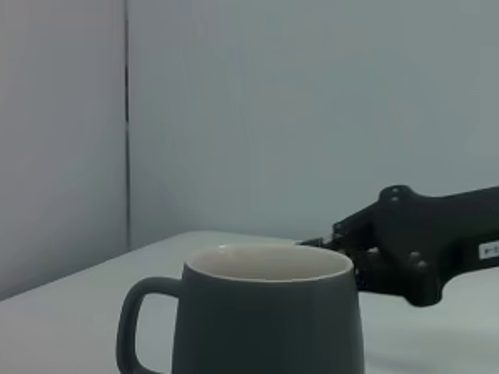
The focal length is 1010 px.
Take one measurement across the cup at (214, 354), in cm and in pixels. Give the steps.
Actual span ≈ 12.7 cm
Edge pixels: (117, 354), (362, 354)
Apparent span = 362 - 117 = 245 px
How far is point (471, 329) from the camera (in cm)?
67.4
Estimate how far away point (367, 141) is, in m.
0.861
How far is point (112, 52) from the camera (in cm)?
86.9
